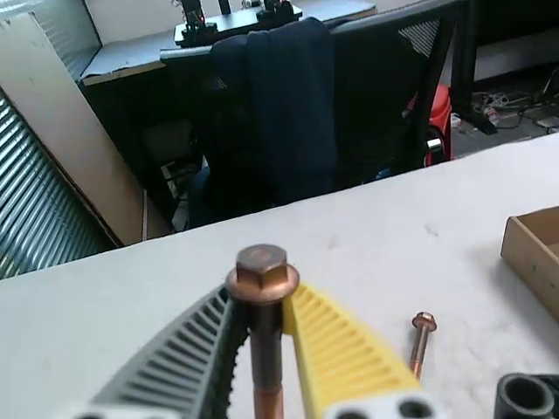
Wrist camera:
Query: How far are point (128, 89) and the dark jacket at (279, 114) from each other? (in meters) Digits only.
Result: 1.830
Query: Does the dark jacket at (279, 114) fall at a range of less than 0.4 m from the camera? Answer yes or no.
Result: No
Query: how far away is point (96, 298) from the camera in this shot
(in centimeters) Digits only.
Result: 51.7
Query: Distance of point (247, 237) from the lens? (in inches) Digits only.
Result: 21.6
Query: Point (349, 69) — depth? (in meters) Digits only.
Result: 0.662
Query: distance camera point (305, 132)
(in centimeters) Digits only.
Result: 60.7
